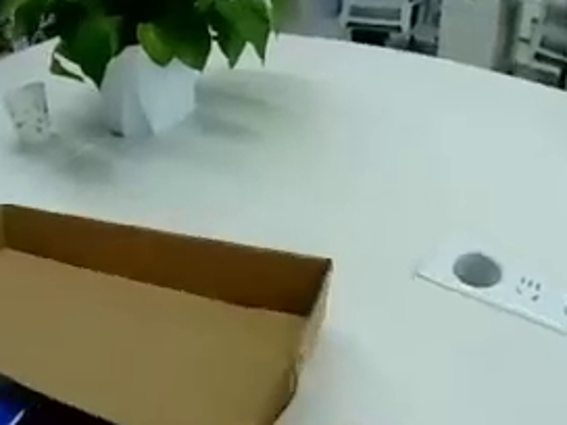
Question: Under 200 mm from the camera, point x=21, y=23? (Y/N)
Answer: N

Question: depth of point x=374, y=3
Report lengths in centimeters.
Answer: 283.7 cm

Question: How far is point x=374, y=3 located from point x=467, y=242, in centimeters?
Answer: 294.6 cm

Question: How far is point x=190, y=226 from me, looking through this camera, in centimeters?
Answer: 39.5 cm

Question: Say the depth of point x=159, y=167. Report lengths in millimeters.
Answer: 492 mm

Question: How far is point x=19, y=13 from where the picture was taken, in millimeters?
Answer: 432 mm

